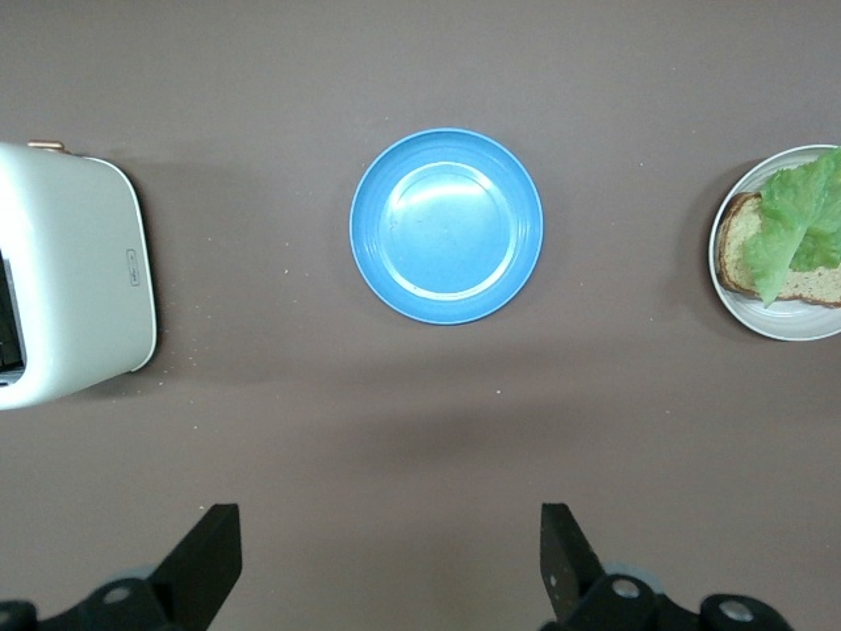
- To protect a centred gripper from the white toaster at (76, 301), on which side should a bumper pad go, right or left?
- Left
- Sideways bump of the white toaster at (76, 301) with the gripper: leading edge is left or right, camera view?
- Left
